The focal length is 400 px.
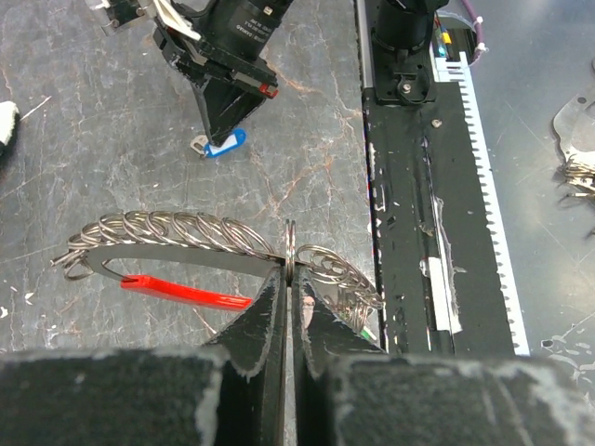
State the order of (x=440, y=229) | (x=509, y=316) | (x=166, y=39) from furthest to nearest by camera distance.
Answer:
(x=440, y=229)
(x=509, y=316)
(x=166, y=39)

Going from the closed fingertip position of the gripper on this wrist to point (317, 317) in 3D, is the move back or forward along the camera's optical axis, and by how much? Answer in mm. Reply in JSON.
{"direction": "back", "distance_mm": 53}

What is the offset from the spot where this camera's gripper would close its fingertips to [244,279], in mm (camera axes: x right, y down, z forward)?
(-48, 35, 235)

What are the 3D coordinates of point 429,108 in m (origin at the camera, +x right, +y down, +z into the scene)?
(0.151, -0.131, 0.459)

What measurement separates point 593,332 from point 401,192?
0.702ft

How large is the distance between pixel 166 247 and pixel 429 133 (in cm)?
37.9

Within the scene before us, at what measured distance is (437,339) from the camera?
36.1cm

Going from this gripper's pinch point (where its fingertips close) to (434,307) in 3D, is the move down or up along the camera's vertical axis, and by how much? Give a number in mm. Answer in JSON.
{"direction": "down", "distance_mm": 59}

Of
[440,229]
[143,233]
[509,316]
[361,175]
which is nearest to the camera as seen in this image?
[143,233]

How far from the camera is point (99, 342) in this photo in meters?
0.360

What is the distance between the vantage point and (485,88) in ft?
1.551

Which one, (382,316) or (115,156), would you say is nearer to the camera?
(382,316)

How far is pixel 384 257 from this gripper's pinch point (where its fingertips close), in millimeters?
258

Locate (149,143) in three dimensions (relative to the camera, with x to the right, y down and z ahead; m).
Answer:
(-0.165, -0.088, 0.444)

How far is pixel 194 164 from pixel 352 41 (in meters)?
0.256

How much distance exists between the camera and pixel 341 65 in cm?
48.9

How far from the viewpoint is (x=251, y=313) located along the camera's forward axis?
9.9 centimetres

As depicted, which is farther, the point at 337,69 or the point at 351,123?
the point at 337,69

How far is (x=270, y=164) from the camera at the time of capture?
17.07 inches

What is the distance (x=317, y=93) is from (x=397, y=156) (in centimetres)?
12.2

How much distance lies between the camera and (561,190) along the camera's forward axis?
41.8cm

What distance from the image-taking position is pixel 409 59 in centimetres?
47.9

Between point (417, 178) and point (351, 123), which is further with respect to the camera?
point (351, 123)

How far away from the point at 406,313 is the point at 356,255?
0.232 feet

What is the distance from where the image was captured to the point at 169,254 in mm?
139

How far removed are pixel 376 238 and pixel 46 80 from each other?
0.434 meters

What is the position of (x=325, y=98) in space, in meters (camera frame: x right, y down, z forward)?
(0.033, -0.145, 0.469)
